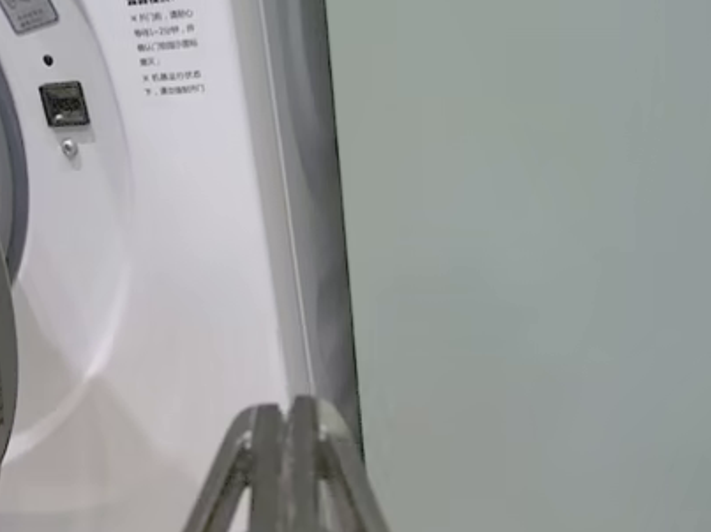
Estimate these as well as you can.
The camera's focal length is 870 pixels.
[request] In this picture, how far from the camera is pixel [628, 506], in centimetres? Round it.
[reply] Roughly 51cm from the viewpoint.
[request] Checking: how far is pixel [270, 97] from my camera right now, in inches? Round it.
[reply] About 16in.
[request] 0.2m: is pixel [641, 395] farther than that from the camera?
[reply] Yep.
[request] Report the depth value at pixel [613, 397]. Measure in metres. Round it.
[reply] About 0.47m from the camera.
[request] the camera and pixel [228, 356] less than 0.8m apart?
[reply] Yep.
